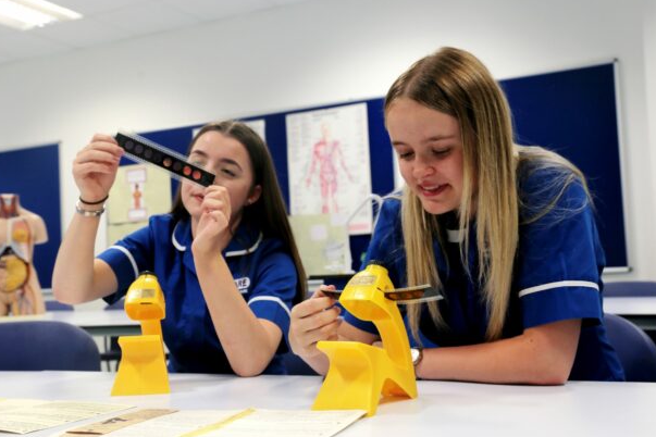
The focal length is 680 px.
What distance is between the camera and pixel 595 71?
4011 millimetres

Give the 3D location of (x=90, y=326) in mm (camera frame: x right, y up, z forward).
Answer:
(-1046, -478, 2991)

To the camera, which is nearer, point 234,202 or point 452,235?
point 452,235

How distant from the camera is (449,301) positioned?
1.30 metres

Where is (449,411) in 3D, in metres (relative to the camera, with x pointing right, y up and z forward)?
(0.16, -0.26, 0.91)

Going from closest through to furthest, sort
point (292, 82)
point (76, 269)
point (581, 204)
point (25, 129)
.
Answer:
point (581, 204) < point (76, 269) < point (292, 82) < point (25, 129)

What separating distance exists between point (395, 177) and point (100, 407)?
11.9ft

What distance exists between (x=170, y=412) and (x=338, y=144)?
383 cm

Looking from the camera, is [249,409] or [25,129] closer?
[249,409]

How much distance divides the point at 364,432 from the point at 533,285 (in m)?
0.46

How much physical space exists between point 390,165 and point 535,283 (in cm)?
344

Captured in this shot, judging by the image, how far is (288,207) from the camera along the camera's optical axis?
4921mm

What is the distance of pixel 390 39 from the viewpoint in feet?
15.0

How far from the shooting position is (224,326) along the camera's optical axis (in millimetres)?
1350

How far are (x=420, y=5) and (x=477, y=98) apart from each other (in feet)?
11.6

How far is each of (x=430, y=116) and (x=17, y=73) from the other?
18.8 ft

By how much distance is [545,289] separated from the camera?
1119mm

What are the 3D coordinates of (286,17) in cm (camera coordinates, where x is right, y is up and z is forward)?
(-30, 145, 492)

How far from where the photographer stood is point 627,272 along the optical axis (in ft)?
12.9

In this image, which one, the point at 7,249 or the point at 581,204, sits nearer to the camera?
the point at 581,204

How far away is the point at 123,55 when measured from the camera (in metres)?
5.53

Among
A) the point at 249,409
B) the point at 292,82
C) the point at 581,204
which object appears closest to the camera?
the point at 249,409

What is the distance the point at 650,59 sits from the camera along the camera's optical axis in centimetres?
384
